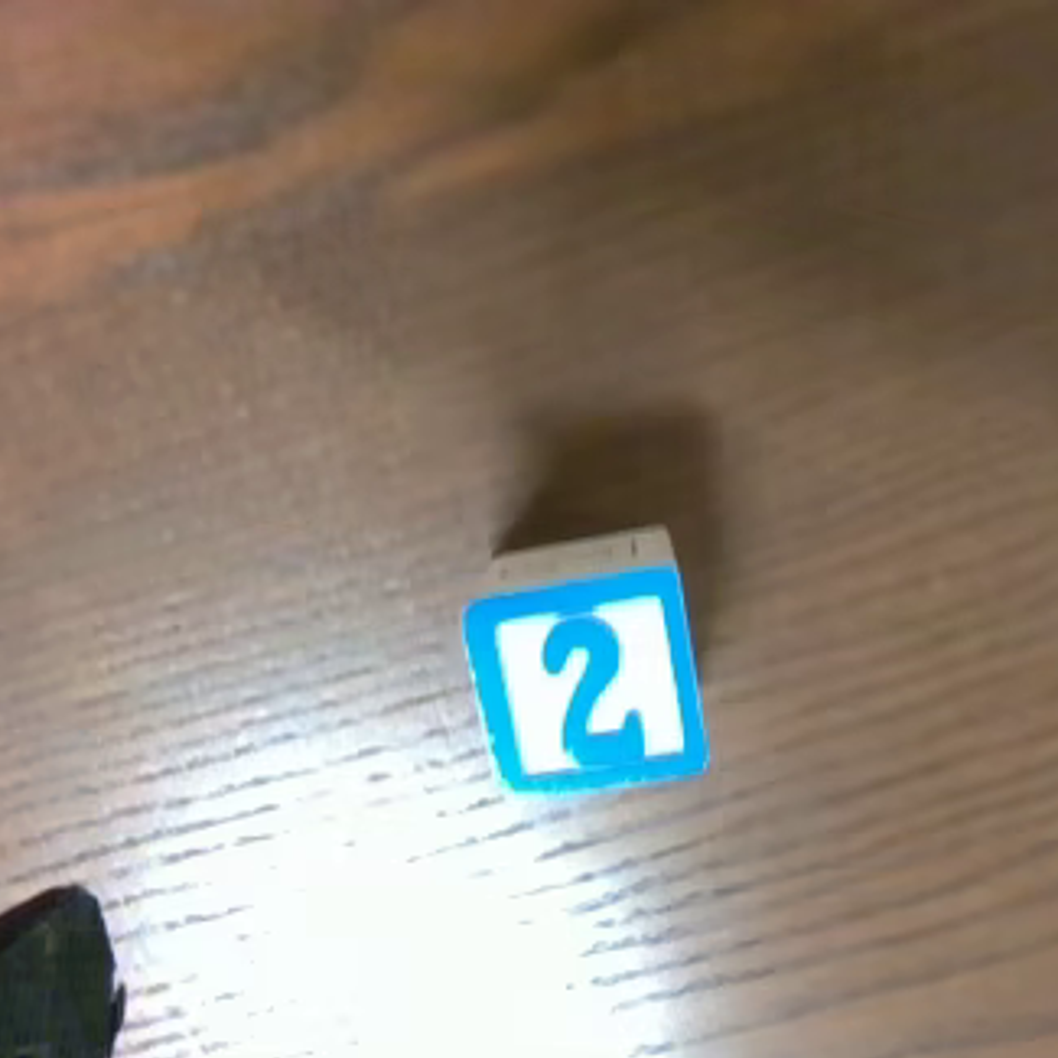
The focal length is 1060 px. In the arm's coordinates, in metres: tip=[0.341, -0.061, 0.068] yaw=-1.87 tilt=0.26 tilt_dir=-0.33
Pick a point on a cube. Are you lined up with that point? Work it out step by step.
Cube: at (577, 623)
Spot straight below the gripper: (607, 773)
Error right in the picture ≈ -0.003 m
Error up in the picture ≈ 0.021 m
Picture right, in the arm's axes = (cos(yaw), sin(yaw)) = (cos(-1.87), sin(-1.87)) = (-0.295, -0.956)
Picture up, in the arm's axes = (-sin(yaw), cos(yaw)) = (0.956, -0.295)
Move = error right × picture right + error up × picture up = -0.003 × (-0.295, -0.956) + 0.021 × (0.956, -0.295) = (0.021, -0.003) m
New position = tip + move = (0.341, -0.061) + (0.021, -0.003) = (0.362, -0.064) m
Length of the move = √(0.021² + (-0.003)²) = 0.021 m
Lined up (within 0.02 m)? 0.021 ≥ 0.02, so no
